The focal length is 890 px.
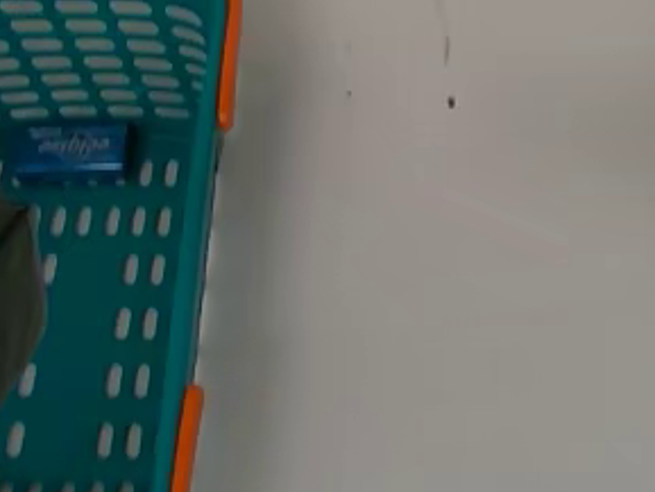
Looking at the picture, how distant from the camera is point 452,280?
0.457m

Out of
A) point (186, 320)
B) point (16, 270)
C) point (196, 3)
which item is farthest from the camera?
point (196, 3)

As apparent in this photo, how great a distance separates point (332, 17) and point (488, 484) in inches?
10.76

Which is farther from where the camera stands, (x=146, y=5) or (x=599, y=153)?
(x=146, y=5)

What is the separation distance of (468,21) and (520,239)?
0.454 ft

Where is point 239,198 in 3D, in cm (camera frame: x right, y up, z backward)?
(-4.7, 2.7, -48.4)

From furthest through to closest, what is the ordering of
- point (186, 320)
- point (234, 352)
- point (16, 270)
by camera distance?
point (234, 352)
point (186, 320)
point (16, 270)

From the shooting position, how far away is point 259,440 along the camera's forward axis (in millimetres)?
440

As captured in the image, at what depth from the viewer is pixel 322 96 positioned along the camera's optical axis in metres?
0.500

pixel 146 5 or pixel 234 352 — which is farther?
pixel 146 5

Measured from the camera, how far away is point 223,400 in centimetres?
44.8

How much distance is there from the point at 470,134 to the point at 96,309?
0.942 feet

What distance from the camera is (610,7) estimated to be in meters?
0.503

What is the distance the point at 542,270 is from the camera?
0.454 m

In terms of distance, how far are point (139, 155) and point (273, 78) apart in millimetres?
182

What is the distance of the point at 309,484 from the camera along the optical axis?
430mm

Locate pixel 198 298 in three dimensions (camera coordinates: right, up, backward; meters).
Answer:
(-0.057, -0.022, -0.410)

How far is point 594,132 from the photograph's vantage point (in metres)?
0.477

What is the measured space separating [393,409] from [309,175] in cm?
13.2

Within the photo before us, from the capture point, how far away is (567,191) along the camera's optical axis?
46.6 centimetres

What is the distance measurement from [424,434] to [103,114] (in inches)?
13.60

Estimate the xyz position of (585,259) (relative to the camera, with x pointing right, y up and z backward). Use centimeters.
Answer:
(13.4, -0.7, -45.3)

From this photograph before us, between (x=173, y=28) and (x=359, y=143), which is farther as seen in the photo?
(x=173, y=28)
